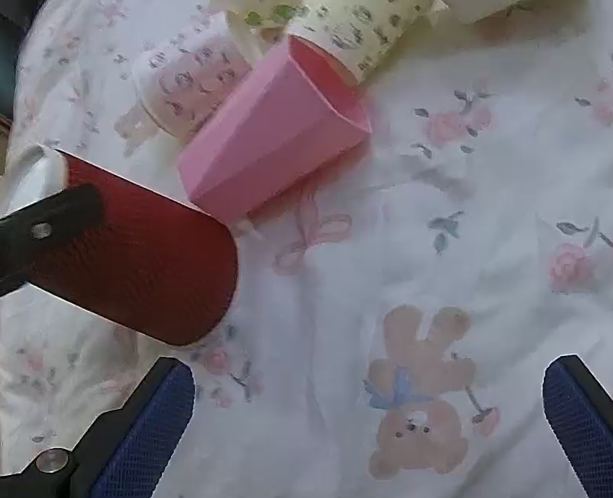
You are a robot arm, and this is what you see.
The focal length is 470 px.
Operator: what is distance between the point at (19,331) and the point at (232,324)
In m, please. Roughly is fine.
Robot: approximately 0.23 m
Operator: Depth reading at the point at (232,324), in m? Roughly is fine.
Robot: approximately 0.26 m
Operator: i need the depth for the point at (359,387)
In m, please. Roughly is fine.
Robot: approximately 0.21 m
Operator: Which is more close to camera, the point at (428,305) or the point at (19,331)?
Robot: the point at (428,305)
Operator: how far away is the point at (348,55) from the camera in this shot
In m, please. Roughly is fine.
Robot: approximately 0.23 m
